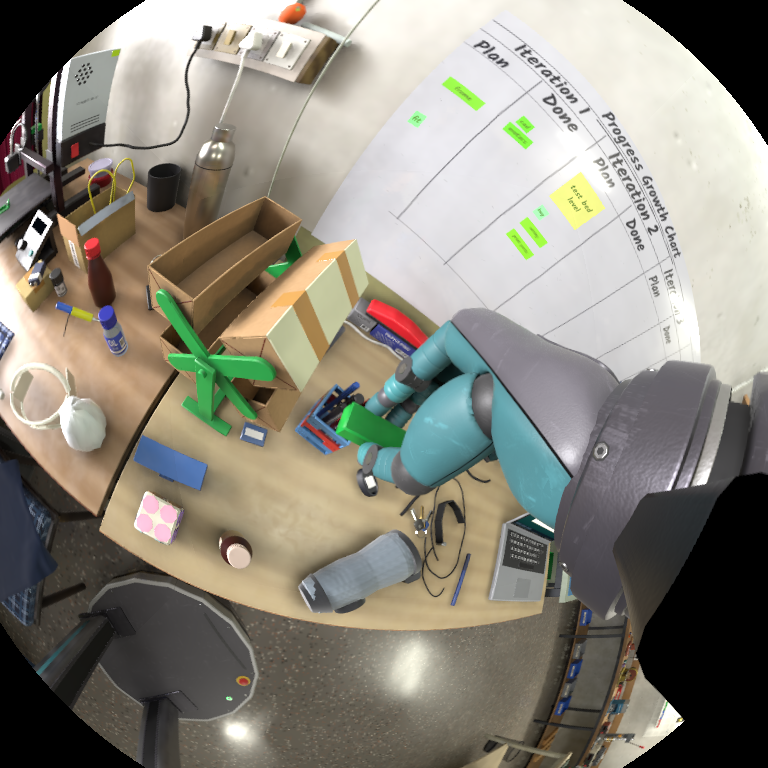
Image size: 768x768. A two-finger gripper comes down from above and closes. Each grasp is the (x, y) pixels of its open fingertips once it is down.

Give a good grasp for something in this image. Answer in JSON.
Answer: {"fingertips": [[99, 350], [136, 342]]}

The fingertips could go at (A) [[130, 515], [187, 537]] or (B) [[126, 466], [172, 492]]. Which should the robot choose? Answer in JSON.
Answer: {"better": "A", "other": "slips"}

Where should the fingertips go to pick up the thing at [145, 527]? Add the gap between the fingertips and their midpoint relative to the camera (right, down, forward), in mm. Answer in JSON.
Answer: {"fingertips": [[137, 504], [185, 529]], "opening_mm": 78, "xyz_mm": [-298, 178, 246]}

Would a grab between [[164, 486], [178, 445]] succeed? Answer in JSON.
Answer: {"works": true}

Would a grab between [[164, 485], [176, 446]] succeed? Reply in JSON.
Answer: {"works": true}

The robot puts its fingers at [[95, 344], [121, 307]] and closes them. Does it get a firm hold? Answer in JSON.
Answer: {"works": true}

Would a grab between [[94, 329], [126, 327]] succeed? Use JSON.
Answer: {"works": true}

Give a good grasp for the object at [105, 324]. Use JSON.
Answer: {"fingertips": [[98, 333], [122, 318]]}

